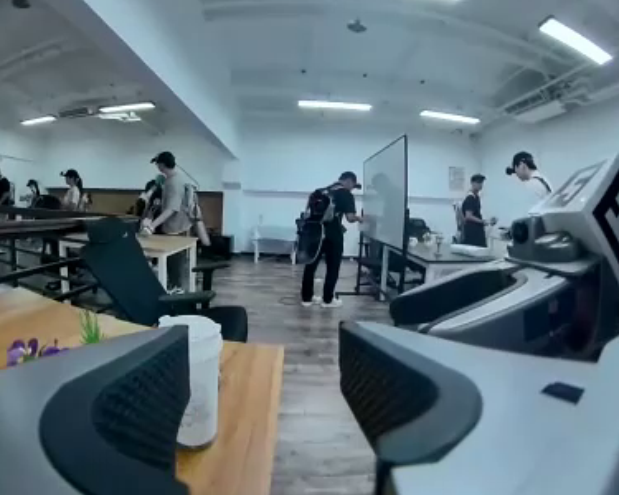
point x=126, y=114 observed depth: 3396 millimetres.
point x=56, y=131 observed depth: 3485 millimetres.
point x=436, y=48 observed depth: 2705 millimetres.
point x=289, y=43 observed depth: 2696 millimetres.
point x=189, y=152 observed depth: 4275 millimetres.
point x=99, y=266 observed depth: 938 millimetres.
